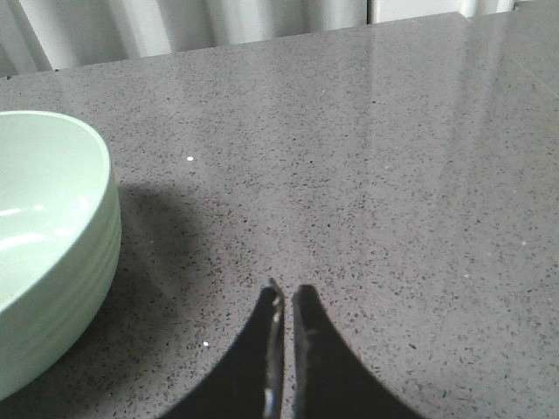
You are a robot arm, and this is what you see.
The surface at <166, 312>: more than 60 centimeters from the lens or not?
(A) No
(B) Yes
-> A
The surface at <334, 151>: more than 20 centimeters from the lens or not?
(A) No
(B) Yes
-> B
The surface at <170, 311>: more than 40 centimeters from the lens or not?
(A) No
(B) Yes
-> A
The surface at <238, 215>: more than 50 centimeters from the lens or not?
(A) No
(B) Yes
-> A
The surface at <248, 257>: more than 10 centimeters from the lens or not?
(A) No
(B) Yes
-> B
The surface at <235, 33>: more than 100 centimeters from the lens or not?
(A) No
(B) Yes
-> A
